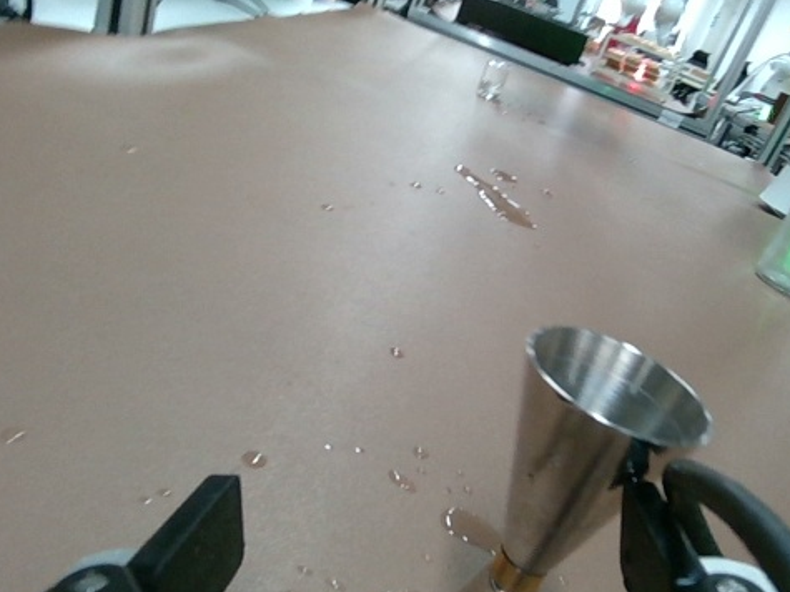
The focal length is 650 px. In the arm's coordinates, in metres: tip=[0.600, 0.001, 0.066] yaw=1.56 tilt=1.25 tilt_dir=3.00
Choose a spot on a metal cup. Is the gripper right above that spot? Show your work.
Metal cup: at (601, 444)
Going straight down, the gripper lands: below the image
Offset right in the image ~ 0.030 m
Offset up in the image ~ -0.004 m
Image right, in the arm's axes = (cos(yaw), sin(yaw)) = (cos(1.56), sin(1.56)) = (0.011, 1.000)
Image up, in the arm's axes = (-sin(yaw), cos(yaw)) = (-1.000, 0.011)
Move = offset right * image right + offset up * image up = 0.030 * (0.011, 1.000) + (-0.004) * (-1.000, 0.011) = (0.004, 0.030) m
New position = tip + move = (0.600, 0.001) + (0.004, 0.030) = (0.604, 0.031) m
Distance to move = sqrt(0.004**2 + 0.030**2) = 0.030 m
Lined up (within 0.02 m)? 0.030 >= 0.02, so no
